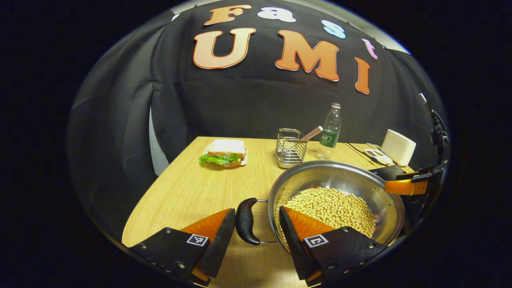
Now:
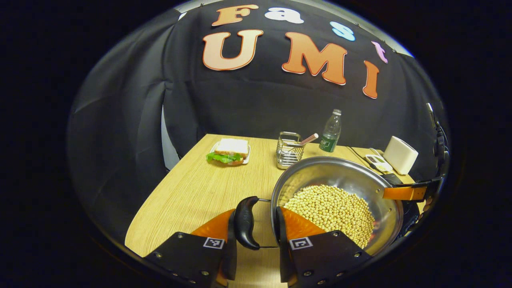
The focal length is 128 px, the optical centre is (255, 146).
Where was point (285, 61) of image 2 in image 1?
[278, 58]
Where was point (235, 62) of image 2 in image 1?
[227, 60]
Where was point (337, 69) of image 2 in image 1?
[330, 66]
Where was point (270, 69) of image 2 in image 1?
[263, 66]
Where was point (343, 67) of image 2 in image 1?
[335, 64]
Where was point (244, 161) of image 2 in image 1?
[242, 161]
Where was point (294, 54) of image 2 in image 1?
[287, 51]
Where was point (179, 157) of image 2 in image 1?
[168, 162]
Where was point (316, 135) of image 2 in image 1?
[320, 128]
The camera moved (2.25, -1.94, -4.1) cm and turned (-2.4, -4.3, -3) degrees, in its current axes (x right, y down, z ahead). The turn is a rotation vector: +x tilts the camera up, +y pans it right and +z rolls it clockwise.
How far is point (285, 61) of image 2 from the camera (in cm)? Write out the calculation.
Match in image 1: (278, 58)
Lens distortion: too large to triangulate
Estimated depth ≈ 47.6 cm
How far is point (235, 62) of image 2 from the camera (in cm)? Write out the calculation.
Match in image 1: (227, 60)
Lens distortion: too large to triangulate
Estimated depth ≈ 49.0 cm
